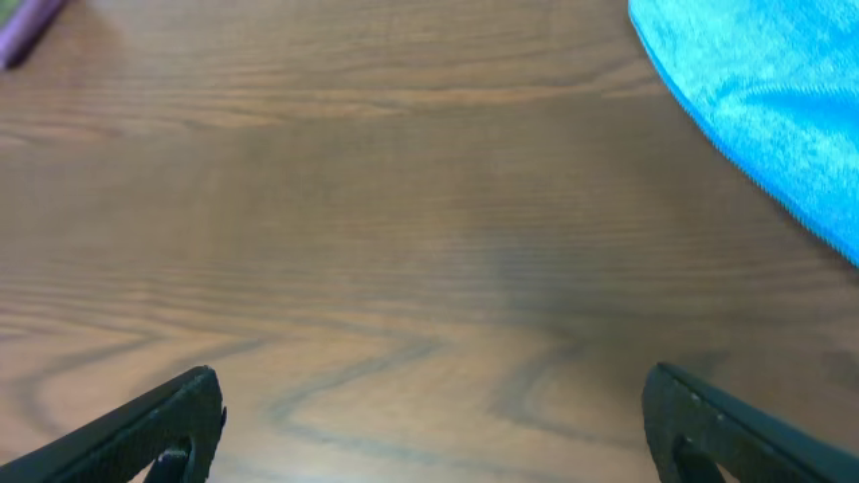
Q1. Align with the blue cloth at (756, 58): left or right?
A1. Right.

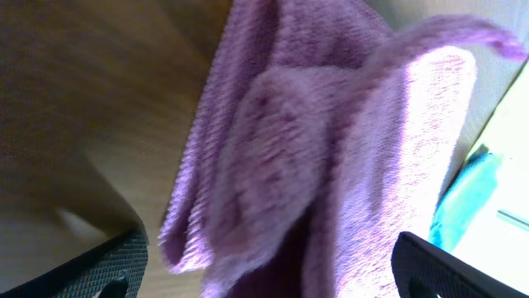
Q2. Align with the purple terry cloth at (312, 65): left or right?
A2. Right.

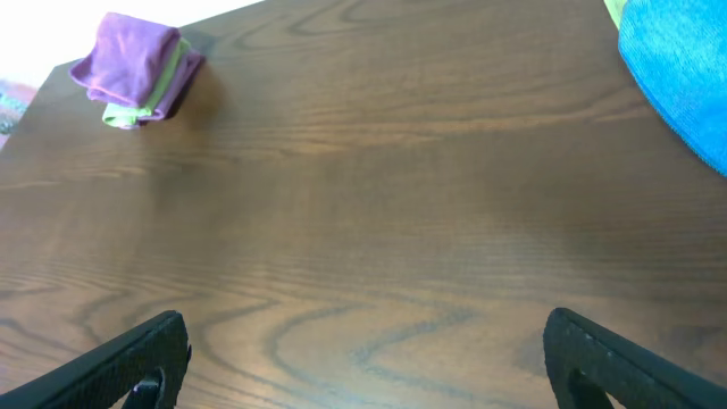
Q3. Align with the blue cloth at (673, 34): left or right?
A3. Right.

